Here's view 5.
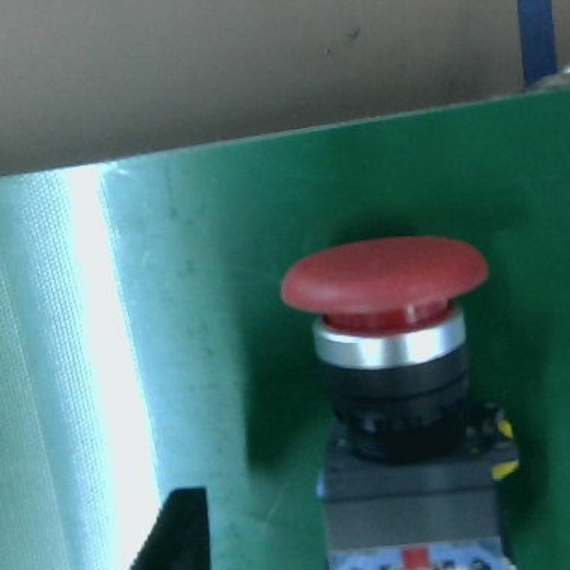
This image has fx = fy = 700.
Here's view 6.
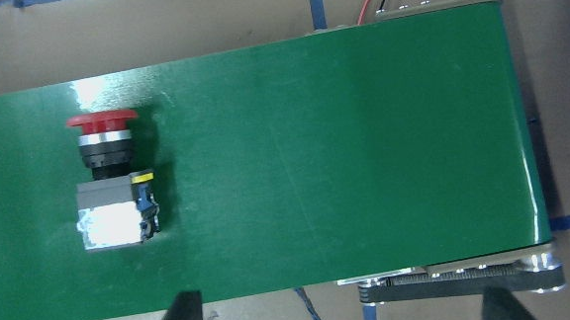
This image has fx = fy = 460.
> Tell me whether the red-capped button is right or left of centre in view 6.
Left.
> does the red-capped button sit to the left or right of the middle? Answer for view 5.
Right.
